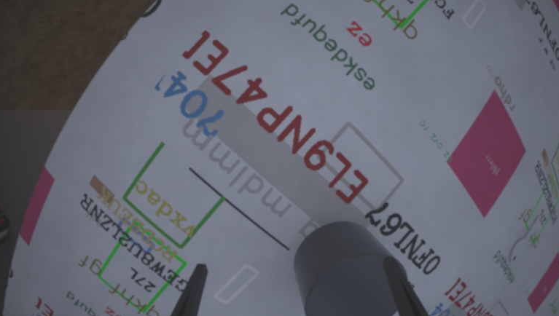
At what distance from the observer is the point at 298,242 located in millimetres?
138

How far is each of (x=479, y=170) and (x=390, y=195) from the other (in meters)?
0.071

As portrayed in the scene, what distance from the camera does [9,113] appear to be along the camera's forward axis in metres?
0.705

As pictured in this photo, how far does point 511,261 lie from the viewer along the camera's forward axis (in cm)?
15.6

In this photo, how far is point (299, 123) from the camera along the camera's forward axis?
0.129 meters

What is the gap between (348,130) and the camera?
0.432 ft

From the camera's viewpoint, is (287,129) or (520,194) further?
(520,194)

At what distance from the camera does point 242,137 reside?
12.8 centimetres

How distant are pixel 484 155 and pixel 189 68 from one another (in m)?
0.184

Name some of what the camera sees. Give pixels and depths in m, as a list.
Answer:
- cylinder (344,280): 0.101 m

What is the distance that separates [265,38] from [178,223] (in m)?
0.103

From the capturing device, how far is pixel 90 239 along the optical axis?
129 mm

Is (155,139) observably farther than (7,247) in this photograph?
No

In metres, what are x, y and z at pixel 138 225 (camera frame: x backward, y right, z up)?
(-0.130, -0.077, -0.036)

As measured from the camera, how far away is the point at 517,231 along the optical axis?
0.509 ft

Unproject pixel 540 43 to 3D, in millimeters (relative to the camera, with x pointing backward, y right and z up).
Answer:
(-135, 218, 99)

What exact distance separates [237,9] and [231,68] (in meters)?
0.031
